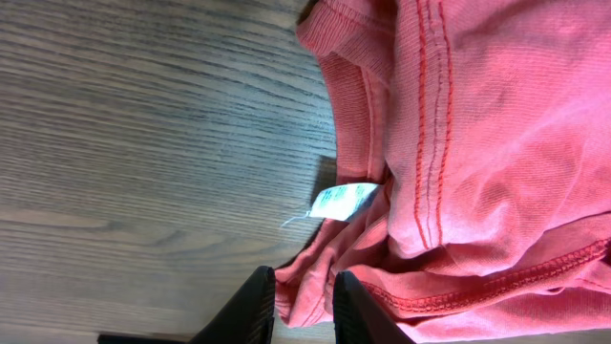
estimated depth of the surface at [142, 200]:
0.167m
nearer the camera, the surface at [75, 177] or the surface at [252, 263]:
The surface at [75, 177]
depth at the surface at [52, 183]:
0.161m
